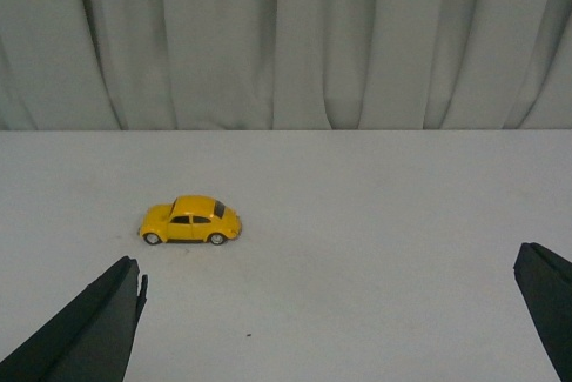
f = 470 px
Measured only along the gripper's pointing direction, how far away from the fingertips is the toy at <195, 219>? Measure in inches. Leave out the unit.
11.3
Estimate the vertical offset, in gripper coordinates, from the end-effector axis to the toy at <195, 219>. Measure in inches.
8.4 down
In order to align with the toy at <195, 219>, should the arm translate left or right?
left
